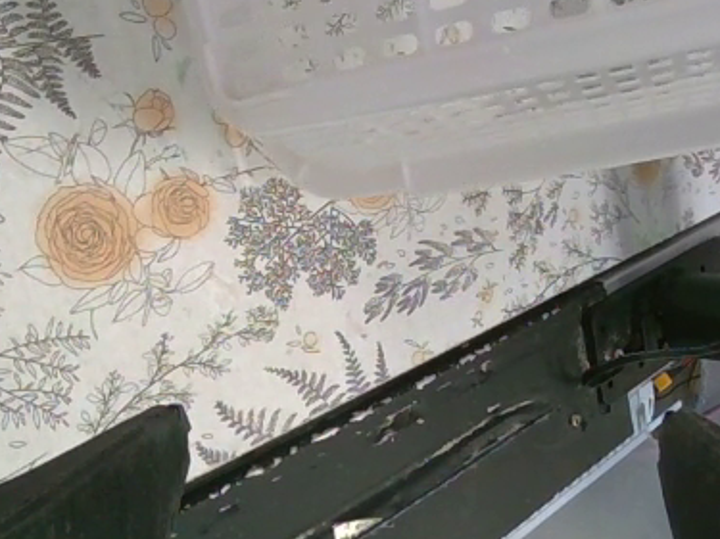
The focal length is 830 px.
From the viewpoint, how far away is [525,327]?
0.501 meters

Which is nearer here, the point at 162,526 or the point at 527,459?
the point at 162,526

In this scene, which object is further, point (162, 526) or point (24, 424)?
point (24, 424)

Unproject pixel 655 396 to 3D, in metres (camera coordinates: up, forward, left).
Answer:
(-0.096, 0.600, -0.223)

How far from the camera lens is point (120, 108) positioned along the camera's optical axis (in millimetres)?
340

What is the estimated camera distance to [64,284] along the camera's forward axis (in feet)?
1.074

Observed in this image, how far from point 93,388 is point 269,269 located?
0.094m

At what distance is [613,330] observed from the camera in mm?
549

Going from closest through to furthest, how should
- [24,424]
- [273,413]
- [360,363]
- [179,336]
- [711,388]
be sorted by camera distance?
[24,424] → [179,336] → [273,413] → [360,363] → [711,388]

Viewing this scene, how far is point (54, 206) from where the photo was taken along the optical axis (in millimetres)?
324

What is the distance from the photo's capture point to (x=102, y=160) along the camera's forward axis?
1.103ft

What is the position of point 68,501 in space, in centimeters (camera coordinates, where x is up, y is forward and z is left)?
(-2.9, 10.3, 3.6)

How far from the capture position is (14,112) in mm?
315

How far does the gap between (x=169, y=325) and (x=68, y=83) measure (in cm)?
10.3

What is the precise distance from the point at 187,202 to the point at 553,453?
0.964 ft

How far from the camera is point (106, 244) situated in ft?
1.106

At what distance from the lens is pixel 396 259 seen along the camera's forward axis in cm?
43.5

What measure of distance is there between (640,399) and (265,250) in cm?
33.6

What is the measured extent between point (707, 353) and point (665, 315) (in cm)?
4.0

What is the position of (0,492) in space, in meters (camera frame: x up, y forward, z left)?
(-0.028, 0.104, 0.044)

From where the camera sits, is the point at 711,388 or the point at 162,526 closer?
the point at 162,526

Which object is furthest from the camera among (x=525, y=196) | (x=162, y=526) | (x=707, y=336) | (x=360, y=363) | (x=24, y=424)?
(x=707, y=336)

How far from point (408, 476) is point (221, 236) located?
0.557 ft
